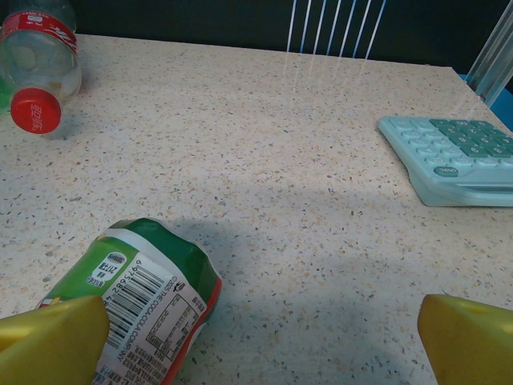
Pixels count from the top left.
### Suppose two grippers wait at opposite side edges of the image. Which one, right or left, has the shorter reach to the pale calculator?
right

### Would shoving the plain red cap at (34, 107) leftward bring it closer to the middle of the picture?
no

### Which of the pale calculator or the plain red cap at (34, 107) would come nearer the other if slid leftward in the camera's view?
the pale calculator

